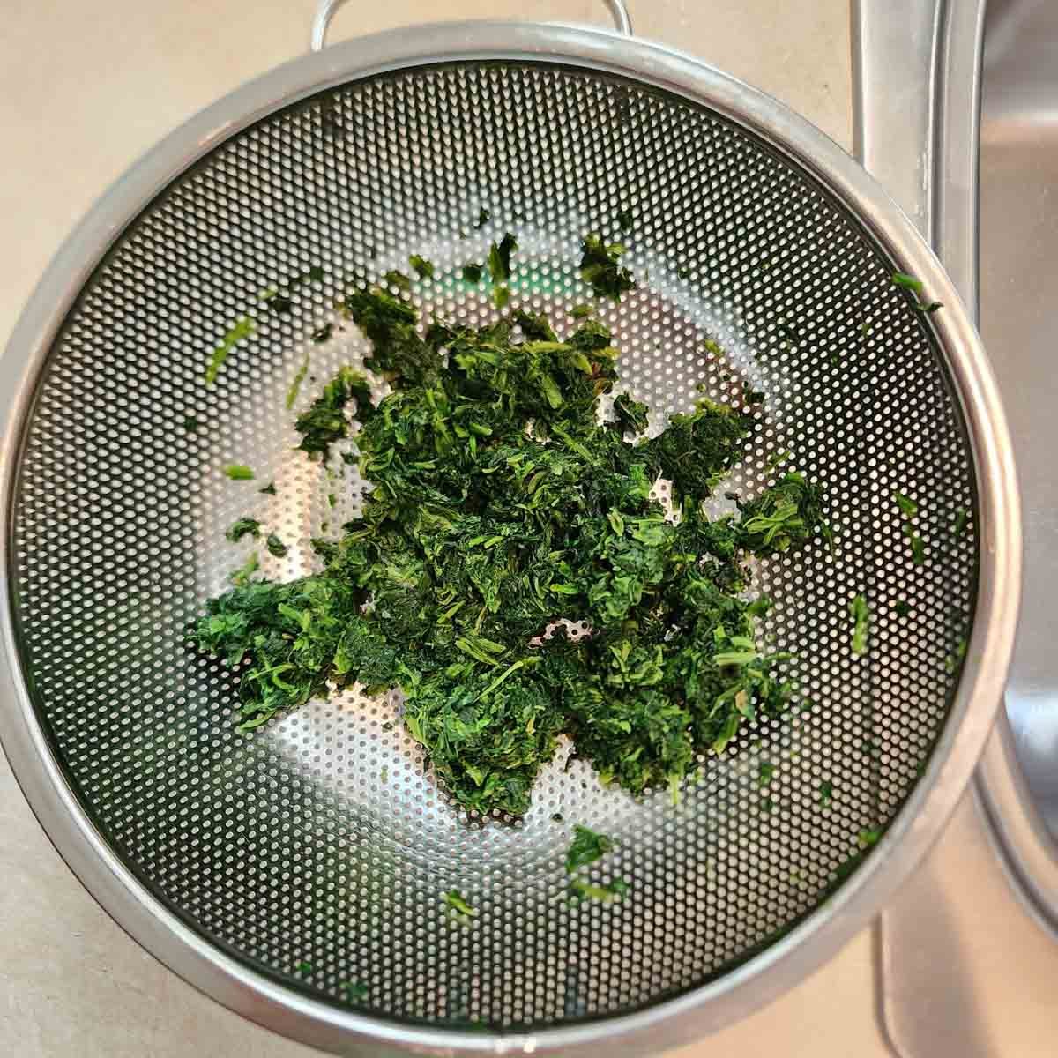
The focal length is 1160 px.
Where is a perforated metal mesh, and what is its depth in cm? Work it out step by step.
Location: (347, 767)
Endpoints: (243, 952), (718, 122)
Apparent size = √((718 - 243)² + (952 - 122)²) = 956 px
Actual size ≈ 21.1 cm
Depth = focal length × actual size / apparent size = 1160 × 21.1 / 956 = 25.6 cm
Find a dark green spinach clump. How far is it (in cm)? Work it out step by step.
Location: (522, 565)
Endpoints: (305, 449), (786, 655)
Apparent size = √((786 - 305)² + (655 - 449)²) = 523 px
Actual size ≈ 11.9 cm
Depth = focal length × actual size / apparent size = 1160 × 11.9 / 523 = 26.4 cm
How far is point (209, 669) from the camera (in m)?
0.265
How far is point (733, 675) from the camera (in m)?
0.255
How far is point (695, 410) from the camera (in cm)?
27.5
